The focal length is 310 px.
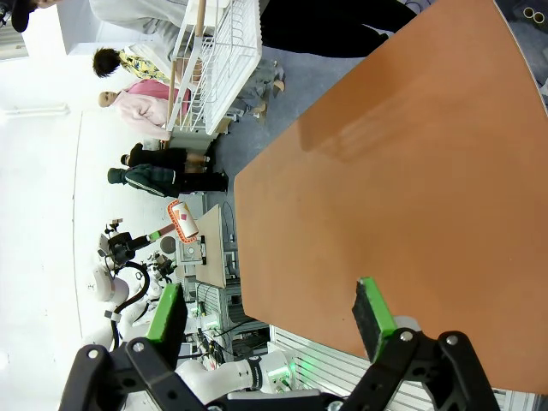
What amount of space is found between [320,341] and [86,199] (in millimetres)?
3421

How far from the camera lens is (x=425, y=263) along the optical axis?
47.1cm

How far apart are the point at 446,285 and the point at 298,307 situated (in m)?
0.574

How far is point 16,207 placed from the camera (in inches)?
110.50

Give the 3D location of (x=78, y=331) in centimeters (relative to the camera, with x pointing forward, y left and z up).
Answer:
(287.7, 225.8, -138.3)

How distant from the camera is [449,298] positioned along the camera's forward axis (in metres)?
0.420

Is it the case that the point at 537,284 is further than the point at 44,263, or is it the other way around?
the point at 44,263

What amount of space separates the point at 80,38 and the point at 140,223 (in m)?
2.224

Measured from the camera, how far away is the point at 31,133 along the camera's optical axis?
9.876ft

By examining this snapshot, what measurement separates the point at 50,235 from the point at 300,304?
11.079 ft

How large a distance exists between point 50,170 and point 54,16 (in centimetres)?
188.4

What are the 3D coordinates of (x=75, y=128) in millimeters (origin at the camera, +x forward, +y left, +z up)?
(3279, 2526, 1051)

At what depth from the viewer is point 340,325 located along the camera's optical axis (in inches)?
28.25

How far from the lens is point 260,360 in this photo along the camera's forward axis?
1043 mm

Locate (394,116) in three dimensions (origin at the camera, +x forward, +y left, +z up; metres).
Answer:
(0.537, -0.225, 0.178)

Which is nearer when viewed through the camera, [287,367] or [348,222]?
[348,222]

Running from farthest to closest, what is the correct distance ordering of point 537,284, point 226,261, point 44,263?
point 44,263
point 226,261
point 537,284

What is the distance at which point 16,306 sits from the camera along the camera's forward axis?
2.594 m

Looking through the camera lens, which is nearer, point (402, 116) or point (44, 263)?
point (402, 116)

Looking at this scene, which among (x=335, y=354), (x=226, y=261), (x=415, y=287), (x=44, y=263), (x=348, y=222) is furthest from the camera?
(x=44, y=263)

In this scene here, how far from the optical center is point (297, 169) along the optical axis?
928 millimetres

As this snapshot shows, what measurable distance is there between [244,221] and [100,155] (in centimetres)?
292.5

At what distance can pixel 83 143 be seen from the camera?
3.298m
